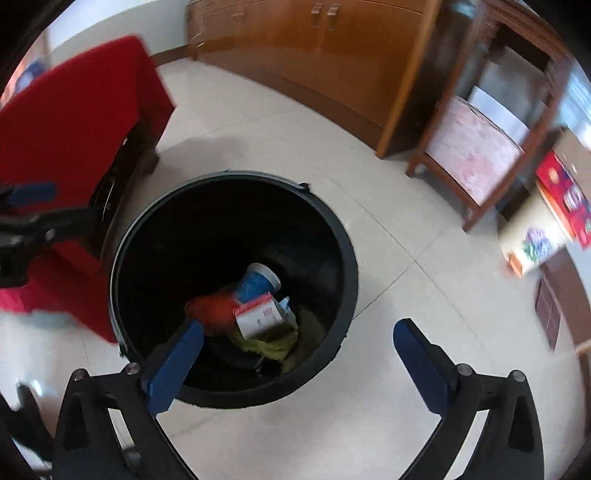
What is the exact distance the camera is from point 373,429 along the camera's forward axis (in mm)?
312

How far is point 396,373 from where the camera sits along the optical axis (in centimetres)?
37.5

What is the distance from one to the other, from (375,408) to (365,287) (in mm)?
256

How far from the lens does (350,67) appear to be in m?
0.58

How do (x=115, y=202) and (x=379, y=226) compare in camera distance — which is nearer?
(x=115, y=202)

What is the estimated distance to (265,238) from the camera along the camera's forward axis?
1.108 ft

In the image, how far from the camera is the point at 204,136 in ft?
2.28

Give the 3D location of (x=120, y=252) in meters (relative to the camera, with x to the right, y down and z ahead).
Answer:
(-0.182, -0.002, 0.180)

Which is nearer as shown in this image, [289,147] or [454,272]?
[454,272]

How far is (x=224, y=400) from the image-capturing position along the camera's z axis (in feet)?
0.44

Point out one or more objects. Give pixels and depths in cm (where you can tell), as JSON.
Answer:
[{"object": "black round trash bin", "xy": [343, 236], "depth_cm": 22.2}, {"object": "red crumpled wrapper", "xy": [214, 308], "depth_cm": 30.1}, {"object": "yellow-green rag", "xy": [280, 343], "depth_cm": 33.6}, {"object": "red cloth", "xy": [74, 122]}, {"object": "wooden stand", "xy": [487, 140]}, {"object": "wooden cabinet", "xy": [325, 55]}]

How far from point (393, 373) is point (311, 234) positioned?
330 mm

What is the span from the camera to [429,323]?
0.44m

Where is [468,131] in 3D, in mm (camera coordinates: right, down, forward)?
(500, -361, 447)

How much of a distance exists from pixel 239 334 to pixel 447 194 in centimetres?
81.6

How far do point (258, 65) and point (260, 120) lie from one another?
553 millimetres

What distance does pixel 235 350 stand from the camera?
1.164ft

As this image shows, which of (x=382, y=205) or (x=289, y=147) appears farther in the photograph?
(x=289, y=147)
